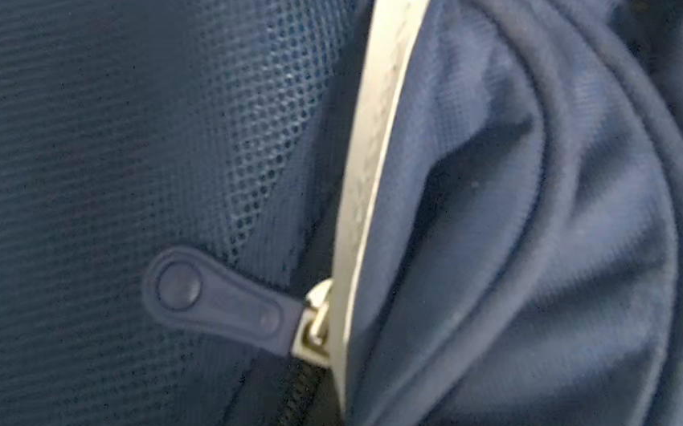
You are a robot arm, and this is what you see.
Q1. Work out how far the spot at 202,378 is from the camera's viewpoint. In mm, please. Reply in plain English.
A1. Roughly 110mm.

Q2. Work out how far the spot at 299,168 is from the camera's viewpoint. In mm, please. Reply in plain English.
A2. Roughly 100mm.

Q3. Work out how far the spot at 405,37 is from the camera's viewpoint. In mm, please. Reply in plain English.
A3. Roughly 89mm.

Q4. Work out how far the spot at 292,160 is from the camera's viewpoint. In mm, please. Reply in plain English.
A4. Roughly 100mm.

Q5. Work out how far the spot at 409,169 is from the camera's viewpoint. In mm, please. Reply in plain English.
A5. Roughly 91mm.

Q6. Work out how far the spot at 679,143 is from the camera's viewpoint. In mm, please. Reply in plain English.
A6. Roughly 92mm.

